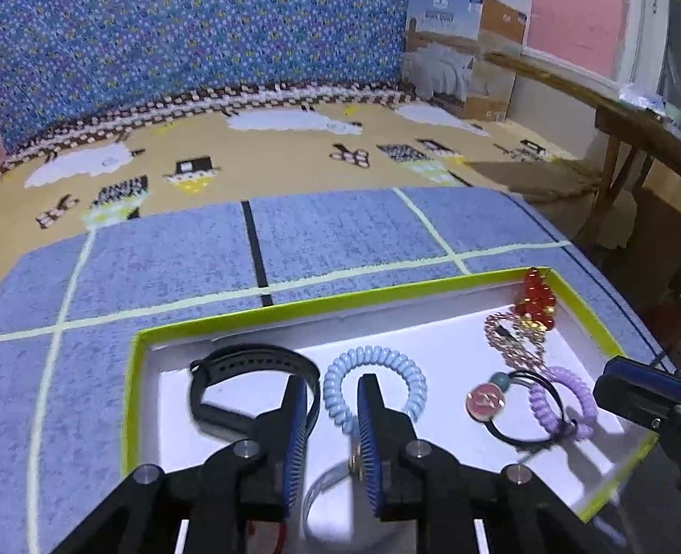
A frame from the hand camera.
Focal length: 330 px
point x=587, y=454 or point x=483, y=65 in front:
point x=587, y=454
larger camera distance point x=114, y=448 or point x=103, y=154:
point x=103, y=154
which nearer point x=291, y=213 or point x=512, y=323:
point x=512, y=323
